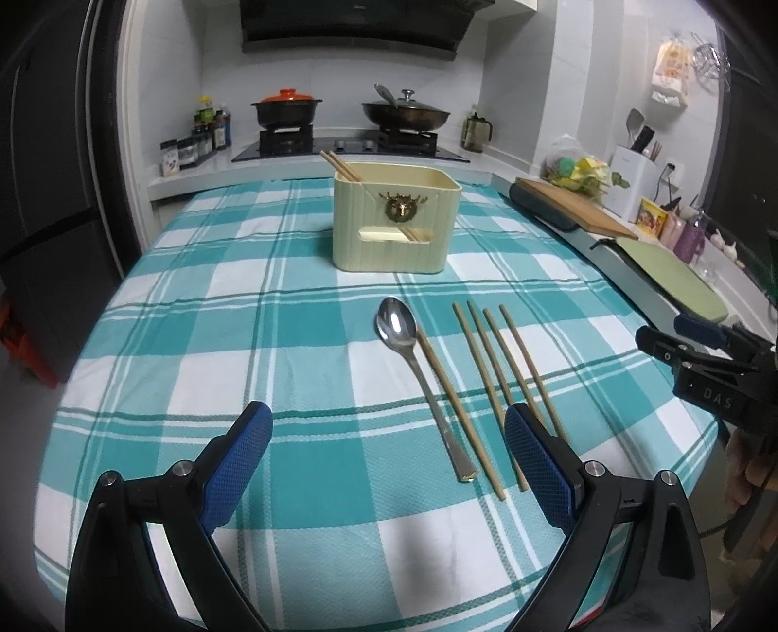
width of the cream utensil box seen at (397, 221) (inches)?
Approximately 6.0 in.

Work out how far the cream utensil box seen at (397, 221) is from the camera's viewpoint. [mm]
Approximately 351 mm.

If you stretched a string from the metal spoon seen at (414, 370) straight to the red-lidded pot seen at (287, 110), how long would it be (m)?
Approximately 0.916 m.

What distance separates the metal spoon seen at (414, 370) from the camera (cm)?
Approximately 27.6 cm.

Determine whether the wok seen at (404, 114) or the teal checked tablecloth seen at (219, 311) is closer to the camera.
The teal checked tablecloth.

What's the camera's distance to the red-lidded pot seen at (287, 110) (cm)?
Approximately 73.9 cm.

